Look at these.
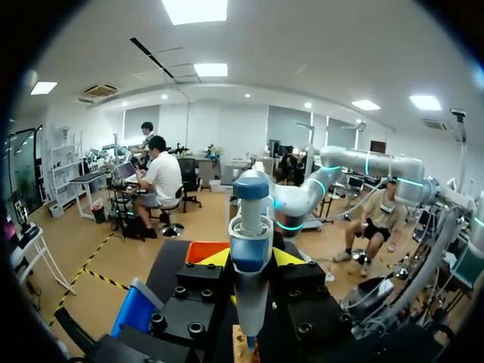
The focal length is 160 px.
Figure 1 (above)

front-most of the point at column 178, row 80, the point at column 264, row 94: the point at column 178, row 80
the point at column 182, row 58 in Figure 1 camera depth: 1.76 meters
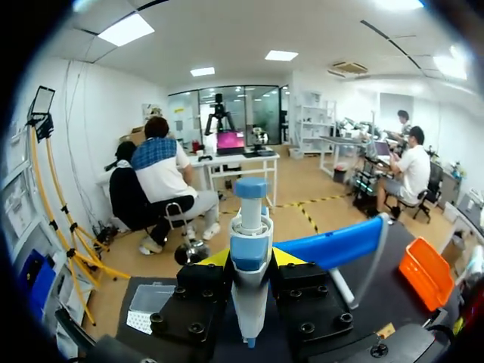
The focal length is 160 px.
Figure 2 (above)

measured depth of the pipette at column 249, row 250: 0.08 meters
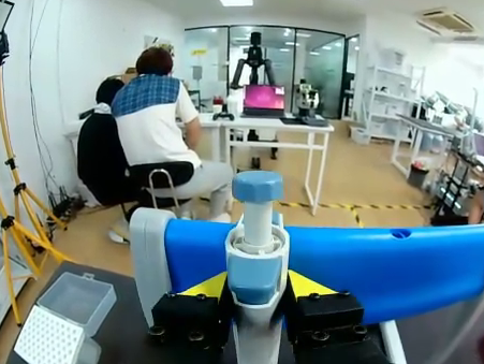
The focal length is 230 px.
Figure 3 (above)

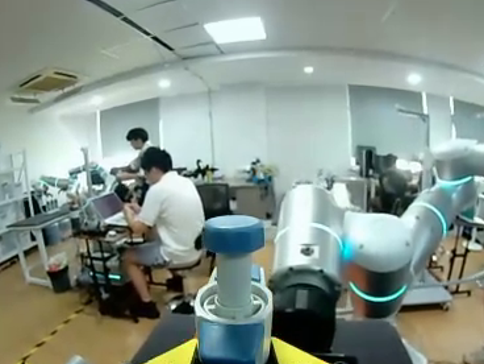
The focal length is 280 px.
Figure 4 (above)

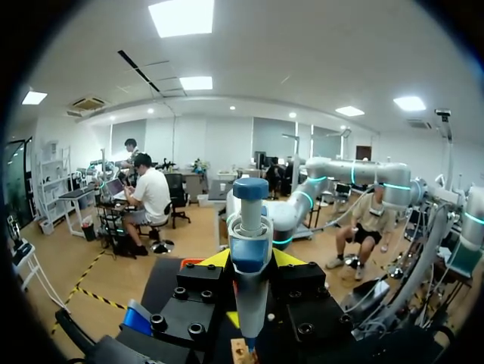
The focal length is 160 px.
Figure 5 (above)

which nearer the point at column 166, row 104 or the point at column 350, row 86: the point at column 350, row 86
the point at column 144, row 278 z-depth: 1.29 meters
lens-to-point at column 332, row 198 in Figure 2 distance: 2.24 meters
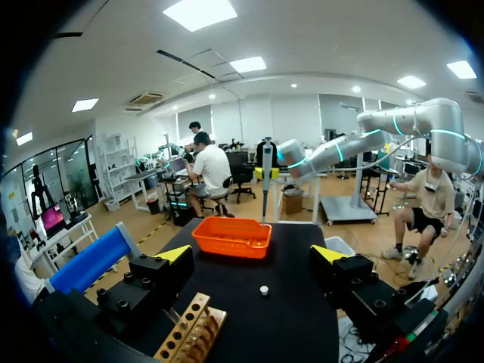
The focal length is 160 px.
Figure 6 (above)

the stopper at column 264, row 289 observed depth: 0.39 meters
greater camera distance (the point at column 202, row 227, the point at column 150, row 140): the point at column 150, row 140
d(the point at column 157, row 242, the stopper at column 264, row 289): 2.01 meters
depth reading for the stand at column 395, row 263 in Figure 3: 0.10 meters
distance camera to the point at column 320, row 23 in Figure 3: 4.22 meters
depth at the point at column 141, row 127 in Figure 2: 2.56 meters
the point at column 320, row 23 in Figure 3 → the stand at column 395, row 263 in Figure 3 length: 5.88 meters
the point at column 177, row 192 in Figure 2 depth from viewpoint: 0.99 meters
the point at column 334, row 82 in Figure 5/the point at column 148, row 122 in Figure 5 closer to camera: the point at column 334, row 82 in Figure 5
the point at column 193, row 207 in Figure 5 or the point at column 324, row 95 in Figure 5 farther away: the point at column 193, row 207 in Figure 5
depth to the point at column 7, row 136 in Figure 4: 3.54 meters
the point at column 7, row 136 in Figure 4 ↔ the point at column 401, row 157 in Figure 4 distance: 7.30 meters
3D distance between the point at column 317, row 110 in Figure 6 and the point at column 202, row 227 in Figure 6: 5.22 meters
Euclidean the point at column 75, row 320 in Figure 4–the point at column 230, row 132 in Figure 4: 4.19 meters
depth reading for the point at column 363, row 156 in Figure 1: 0.53 meters
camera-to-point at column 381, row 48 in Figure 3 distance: 3.24 meters
